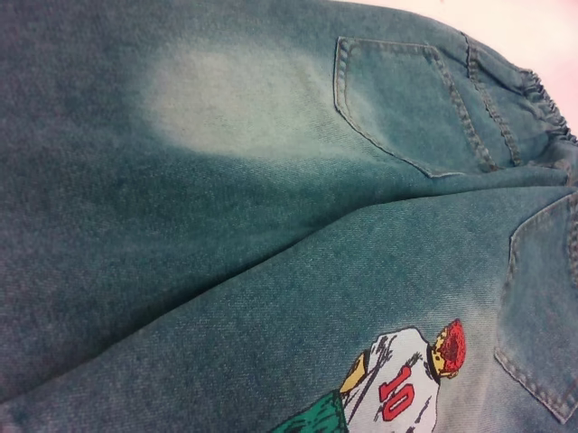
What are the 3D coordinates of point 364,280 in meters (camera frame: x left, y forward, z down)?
(-0.035, 0.240, 0.027)

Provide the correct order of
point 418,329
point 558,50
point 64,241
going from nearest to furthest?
point 64,241
point 418,329
point 558,50

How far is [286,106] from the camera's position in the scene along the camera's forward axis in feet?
0.950

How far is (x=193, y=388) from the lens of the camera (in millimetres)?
185

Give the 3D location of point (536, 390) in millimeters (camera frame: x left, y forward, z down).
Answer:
(-136, 301, 93)

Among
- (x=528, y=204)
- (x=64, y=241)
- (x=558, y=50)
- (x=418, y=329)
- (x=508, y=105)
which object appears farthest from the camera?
(x=558, y=50)

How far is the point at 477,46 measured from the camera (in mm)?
415

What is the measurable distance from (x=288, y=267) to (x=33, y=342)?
9.5cm

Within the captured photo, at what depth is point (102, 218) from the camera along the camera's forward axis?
0.672ft

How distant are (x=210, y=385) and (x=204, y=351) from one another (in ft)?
0.038

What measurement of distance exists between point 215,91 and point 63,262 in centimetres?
11.6

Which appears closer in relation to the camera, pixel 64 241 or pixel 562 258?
pixel 64 241

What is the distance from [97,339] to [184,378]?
0.032m

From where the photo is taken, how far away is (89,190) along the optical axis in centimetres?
20.6

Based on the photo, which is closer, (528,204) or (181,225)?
(181,225)

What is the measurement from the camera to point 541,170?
0.357 meters

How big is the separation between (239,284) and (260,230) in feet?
0.128

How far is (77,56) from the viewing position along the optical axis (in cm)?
23.0

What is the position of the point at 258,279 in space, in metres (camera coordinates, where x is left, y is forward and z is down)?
(0.010, 0.213, 0.023)

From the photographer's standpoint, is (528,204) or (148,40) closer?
(148,40)

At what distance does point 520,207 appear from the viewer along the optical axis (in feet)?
1.046

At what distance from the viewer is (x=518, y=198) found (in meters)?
0.321

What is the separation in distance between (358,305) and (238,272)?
0.172ft
